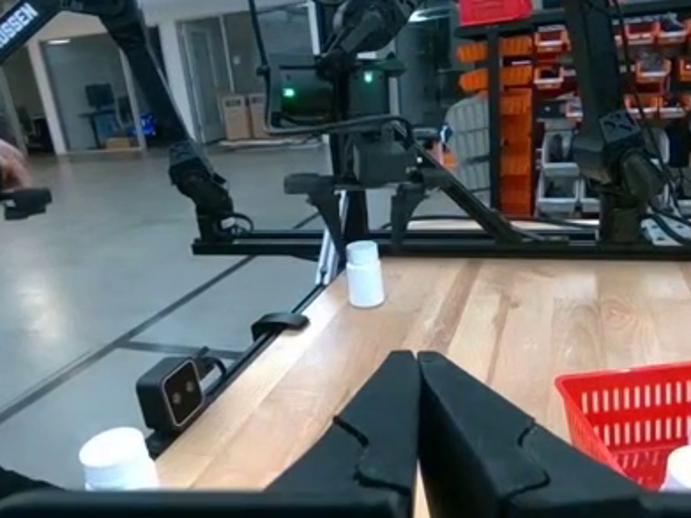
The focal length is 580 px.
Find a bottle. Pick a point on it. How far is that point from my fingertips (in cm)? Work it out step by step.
Where the fingertips would meet: pixel (413, 375), depth ~ 10.9 cm
Bottle: pixel (363, 260), depth ~ 65.0 cm
Ahead = object depth - fingertip depth = 65.0 - 10.9 = 54.1 cm
Right of the fingertips ~ -0.4 cm
Down from the fingertips ~ -3.7 cm
Distance = sqrt(ahead**2 + right**2 + down**2) = sqrt(54.1**2 + (-0.4)**2 + (-3.7)**2) = 54.2 cm
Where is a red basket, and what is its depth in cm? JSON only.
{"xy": [630, 405], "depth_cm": 38.1}
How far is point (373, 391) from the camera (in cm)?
8.7
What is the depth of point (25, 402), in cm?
220.5
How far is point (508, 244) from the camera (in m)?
0.772
